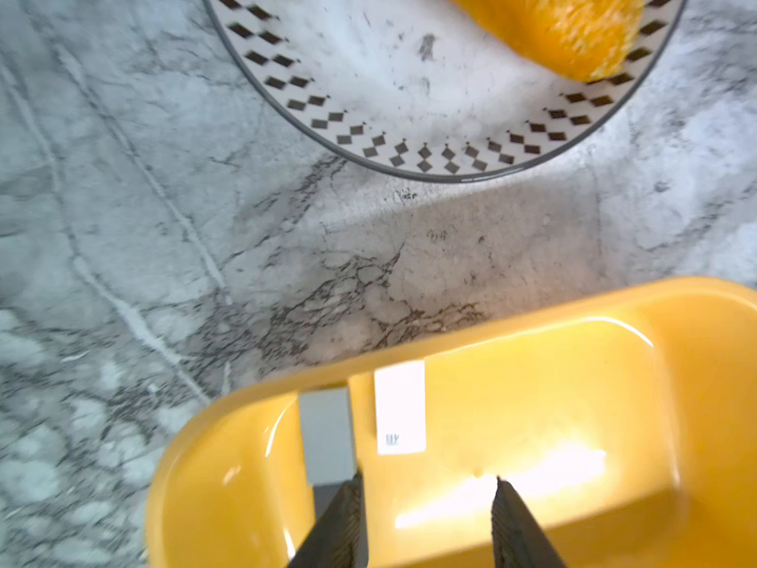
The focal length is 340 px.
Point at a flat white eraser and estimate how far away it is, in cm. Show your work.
Pixel: (399, 405)
Endpoints: (375, 408), (425, 406)
Span in pixels = sqrt((425 - 375)^2 + (408 - 406)^2) = 50 px
Physical span ≈ 2.4 cm
Depth = focal length * physical span / span in pixels = 340 * 2.4 / 50 = 16.3 cm
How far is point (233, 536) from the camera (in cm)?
14.4
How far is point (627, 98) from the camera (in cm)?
13.4
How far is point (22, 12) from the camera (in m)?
0.164
